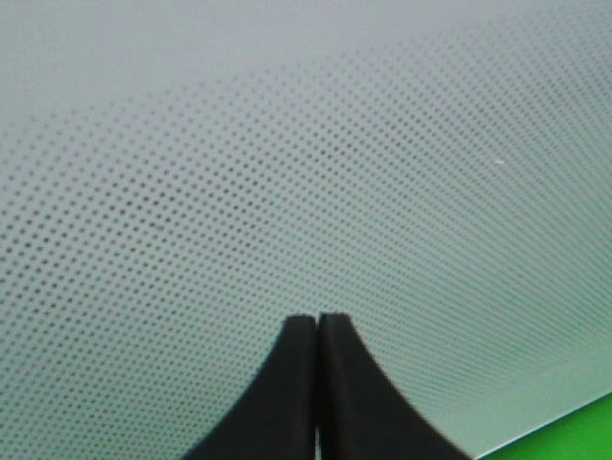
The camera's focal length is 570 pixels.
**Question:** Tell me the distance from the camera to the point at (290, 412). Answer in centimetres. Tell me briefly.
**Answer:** Roughly 8.2 cm.

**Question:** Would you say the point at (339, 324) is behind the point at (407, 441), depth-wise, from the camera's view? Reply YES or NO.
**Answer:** YES

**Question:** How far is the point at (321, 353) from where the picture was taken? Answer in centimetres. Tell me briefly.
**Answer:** Close to 10.1 cm.

